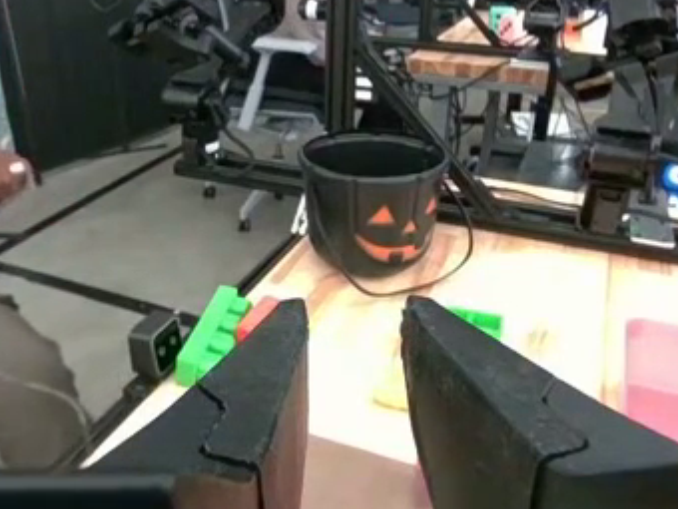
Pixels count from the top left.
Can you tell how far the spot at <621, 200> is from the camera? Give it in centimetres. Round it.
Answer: 82 centimetres
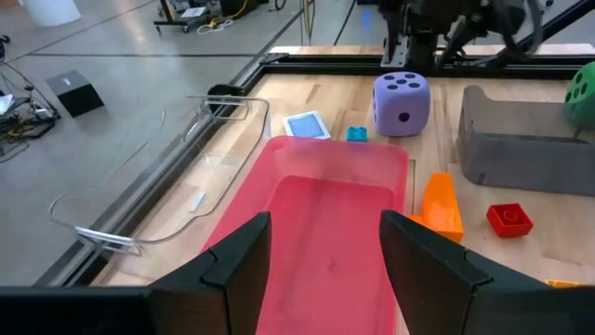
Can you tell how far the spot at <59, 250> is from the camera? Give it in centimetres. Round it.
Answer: 157 centimetres
